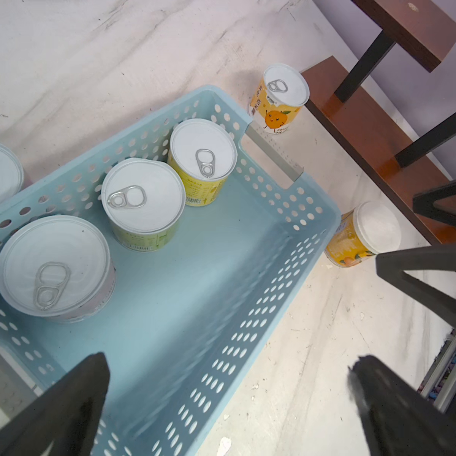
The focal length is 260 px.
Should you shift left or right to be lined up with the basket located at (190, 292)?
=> left
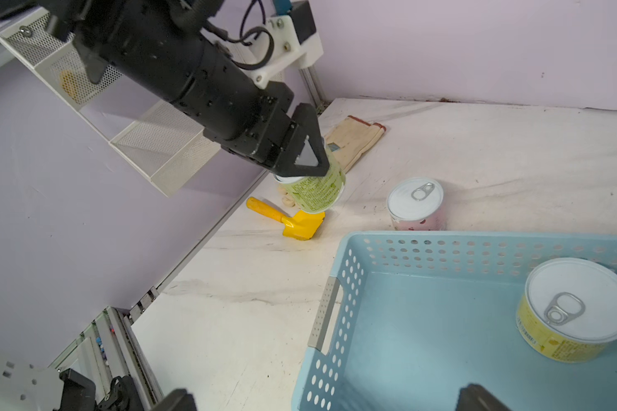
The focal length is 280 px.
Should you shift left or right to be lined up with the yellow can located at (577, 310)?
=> right
